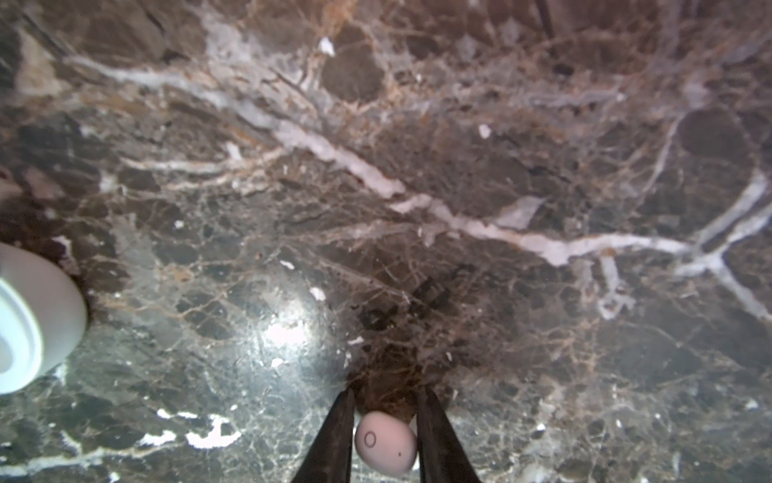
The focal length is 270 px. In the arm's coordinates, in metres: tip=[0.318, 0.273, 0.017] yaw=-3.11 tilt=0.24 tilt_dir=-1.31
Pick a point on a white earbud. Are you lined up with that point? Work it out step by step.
White earbud: at (386, 443)
Going straight down, the gripper lands at: (380, 405)
Offset right in the image ≈ 0.003 m
Offset up in the image ≈ -0.005 m
Image right, in the arm's axes = (cos(yaw), sin(yaw)) = (cos(-3.11), sin(-3.11)) = (-1.000, -0.032)
Image up, in the arm's axes = (-sin(yaw), cos(yaw)) = (0.032, -1.000)
Move = offset right × image right + offset up × image up = 0.003 × (-1.000, -0.032) + (-0.005) × (0.032, -1.000) = (-0.003, 0.005) m
Target = tip + move = (0.318, 0.273) + (-0.003, 0.005) = (0.315, 0.278) m
Distance to move = √((-0.003)² + 0.005²) = 0.006 m
Lined up (within 0.02 m)? 0.006 < 0.02, so yes
